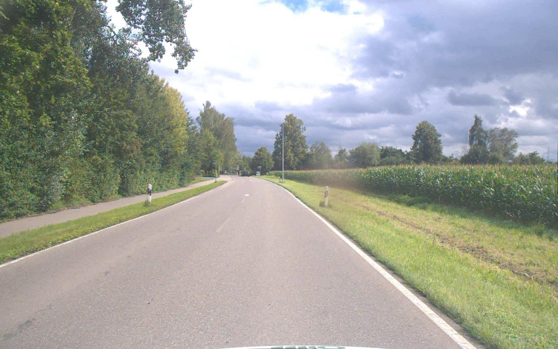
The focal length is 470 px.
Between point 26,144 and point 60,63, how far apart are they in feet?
17.1

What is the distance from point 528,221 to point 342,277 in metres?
11.9

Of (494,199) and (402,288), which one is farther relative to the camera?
(494,199)

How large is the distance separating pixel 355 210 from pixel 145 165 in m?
20.8

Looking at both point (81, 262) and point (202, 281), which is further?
point (81, 262)

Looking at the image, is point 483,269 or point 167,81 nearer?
point 483,269

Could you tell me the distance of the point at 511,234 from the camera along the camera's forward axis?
43.3ft

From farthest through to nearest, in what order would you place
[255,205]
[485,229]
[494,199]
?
[255,205] > [494,199] > [485,229]

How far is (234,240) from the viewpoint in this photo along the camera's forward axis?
10443 millimetres

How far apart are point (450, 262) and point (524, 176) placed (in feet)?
36.8

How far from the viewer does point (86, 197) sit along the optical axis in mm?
26587

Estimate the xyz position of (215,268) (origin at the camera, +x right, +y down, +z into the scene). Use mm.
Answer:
(-1090, 1466, 7495)

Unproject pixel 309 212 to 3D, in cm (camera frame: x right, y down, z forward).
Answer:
(101, 150, 1799)

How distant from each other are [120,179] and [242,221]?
19011mm

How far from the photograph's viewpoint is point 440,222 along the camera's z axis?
1632 centimetres

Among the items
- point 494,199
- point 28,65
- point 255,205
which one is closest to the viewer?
point 28,65

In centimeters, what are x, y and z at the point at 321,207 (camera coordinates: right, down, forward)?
(154, 141, 1920)

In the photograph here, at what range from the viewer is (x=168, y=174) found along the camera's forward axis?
149 feet

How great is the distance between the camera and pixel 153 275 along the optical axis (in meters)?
6.83

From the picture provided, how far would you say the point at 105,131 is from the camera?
92.3 ft

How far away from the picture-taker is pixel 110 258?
27.1ft

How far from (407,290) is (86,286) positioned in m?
4.34

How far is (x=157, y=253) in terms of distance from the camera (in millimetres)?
8773
